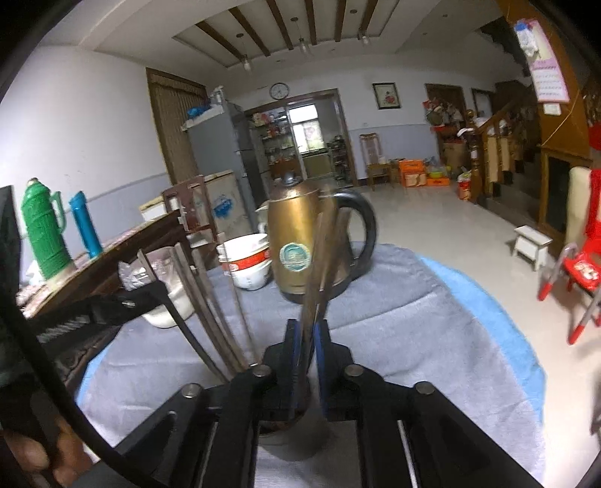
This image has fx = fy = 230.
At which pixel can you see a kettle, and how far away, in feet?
(301, 240), 1.2 ft

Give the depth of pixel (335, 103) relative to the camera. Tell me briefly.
The depth is 11.8 ft.

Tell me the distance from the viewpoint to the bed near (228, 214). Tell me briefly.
No bed in view, so I can't say.

